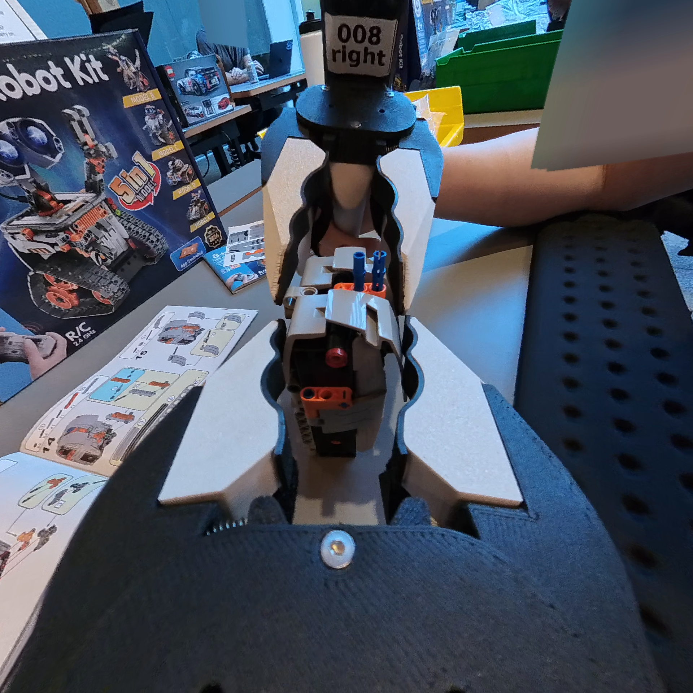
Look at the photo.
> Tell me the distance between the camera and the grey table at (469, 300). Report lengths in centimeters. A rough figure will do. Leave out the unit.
28
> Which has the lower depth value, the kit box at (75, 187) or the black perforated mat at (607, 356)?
black perforated mat
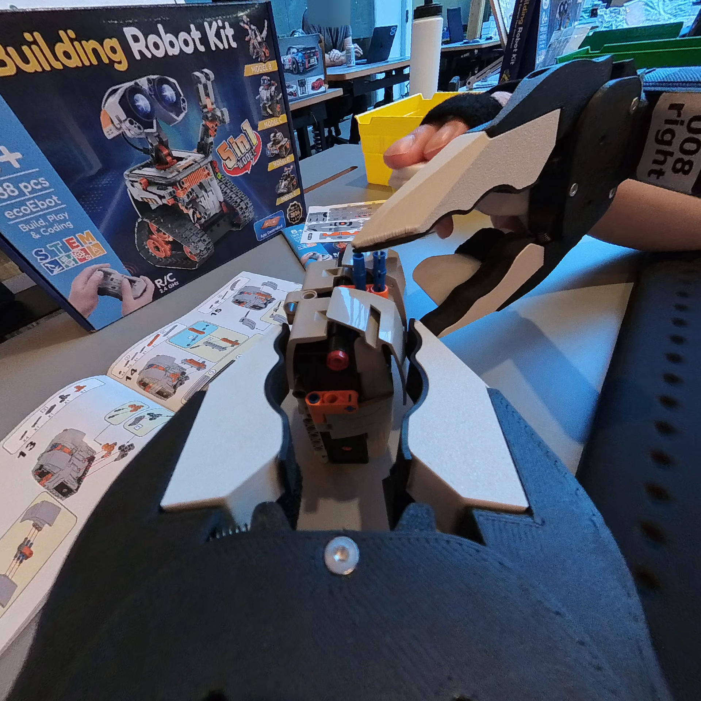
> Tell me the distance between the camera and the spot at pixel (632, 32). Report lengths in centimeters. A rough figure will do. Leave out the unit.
91
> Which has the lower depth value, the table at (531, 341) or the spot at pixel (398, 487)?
spot at pixel (398, 487)
